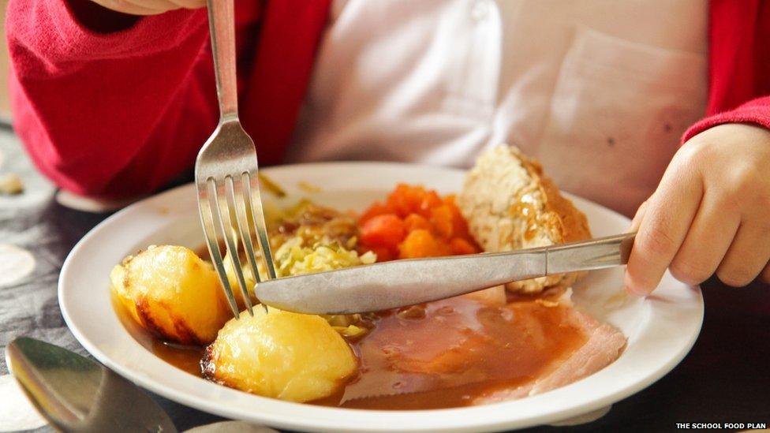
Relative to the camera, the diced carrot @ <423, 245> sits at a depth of 0.460 metres.
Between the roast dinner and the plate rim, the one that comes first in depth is the plate rim.
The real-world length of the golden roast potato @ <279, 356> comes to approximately 0.050 metres.
